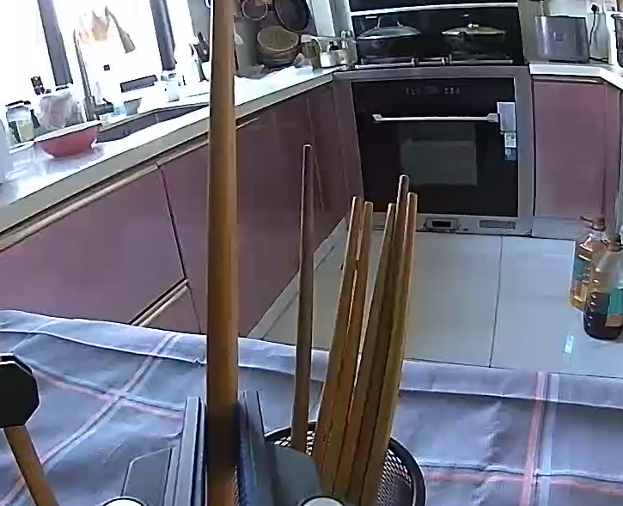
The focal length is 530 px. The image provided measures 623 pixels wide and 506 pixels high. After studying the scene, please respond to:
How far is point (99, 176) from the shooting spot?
102.9 cm

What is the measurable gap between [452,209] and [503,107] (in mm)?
557

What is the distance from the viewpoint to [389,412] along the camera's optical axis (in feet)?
0.730

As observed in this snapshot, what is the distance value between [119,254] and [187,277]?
28.0 cm

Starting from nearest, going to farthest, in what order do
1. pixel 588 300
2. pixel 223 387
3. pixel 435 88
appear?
pixel 223 387 → pixel 588 300 → pixel 435 88

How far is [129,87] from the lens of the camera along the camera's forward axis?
80.76 inches

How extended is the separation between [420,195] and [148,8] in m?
1.569

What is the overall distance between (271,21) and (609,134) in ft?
6.025

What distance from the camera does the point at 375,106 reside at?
2410 millimetres

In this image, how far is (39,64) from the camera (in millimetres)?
1600

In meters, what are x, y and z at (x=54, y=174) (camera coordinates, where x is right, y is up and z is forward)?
(-0.519, 0.167, 0.982)

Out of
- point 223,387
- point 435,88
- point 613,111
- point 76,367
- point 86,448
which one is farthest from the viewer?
point 435,88

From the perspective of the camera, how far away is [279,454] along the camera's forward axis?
0.325 feet

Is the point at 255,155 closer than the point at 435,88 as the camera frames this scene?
Yes

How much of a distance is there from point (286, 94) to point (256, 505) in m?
1.959

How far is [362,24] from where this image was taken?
2.637 m

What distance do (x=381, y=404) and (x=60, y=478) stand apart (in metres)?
0.260

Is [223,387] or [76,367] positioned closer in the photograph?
[223,387]

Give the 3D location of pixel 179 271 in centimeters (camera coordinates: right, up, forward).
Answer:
(-33.9, -4.6, 132.8)

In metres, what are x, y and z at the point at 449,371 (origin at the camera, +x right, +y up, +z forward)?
(0.111, -0.091, 0.401)

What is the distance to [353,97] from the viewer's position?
2426 mm

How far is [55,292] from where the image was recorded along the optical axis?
92.6 cm

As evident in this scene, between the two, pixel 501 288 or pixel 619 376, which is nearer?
pixel 619 376
